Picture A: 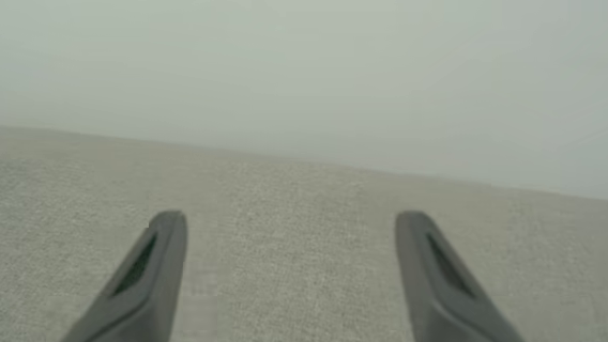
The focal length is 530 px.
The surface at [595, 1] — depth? 52.4 centimetres
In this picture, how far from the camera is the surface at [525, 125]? 59.4 centimetres
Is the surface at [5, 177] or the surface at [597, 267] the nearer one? The surface at [597, 267]
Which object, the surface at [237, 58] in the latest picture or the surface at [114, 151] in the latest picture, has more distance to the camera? The surface at [237, 58] in the latest picture
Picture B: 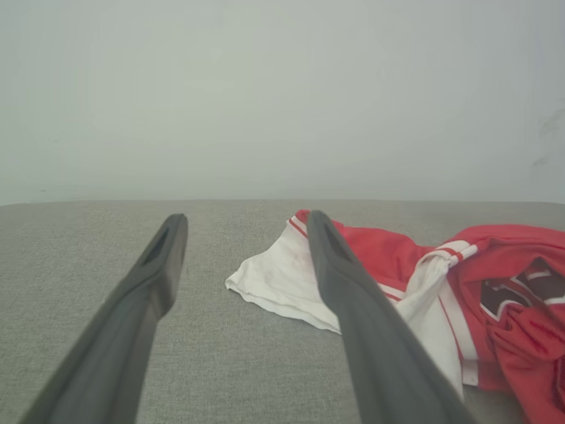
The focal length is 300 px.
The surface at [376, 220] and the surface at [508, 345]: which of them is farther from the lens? The surface at [376, 220]
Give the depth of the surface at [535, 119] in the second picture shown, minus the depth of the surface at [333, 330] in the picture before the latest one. 39.2 centimetres
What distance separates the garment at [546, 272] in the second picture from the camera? 19.0 centimetres
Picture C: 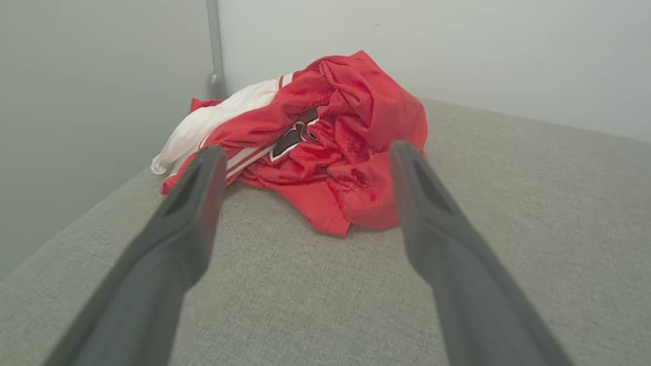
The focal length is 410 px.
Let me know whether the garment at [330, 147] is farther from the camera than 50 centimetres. No
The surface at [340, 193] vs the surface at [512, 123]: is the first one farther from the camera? No
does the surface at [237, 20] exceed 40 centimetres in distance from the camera Yes
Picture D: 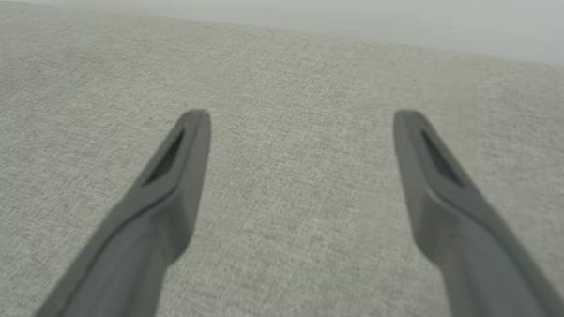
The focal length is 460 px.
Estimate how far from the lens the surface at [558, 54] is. 45.4 centimetres
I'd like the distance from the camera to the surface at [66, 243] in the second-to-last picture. 32.4 centimetres
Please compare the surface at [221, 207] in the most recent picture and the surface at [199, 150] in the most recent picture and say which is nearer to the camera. The surface at [199, 150] in the most recent picture
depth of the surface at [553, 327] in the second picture 18.7 centimetres
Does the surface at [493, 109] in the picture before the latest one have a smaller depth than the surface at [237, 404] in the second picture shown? No
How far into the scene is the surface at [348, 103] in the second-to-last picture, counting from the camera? 31.9 centimetres
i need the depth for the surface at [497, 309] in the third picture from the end 20.8 centimetres
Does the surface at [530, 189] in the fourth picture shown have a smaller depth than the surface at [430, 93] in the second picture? Yes
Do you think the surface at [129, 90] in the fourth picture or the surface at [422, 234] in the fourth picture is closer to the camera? The surface at [422, 234] in the fourth picture
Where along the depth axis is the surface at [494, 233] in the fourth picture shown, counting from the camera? 7.4 centimetres
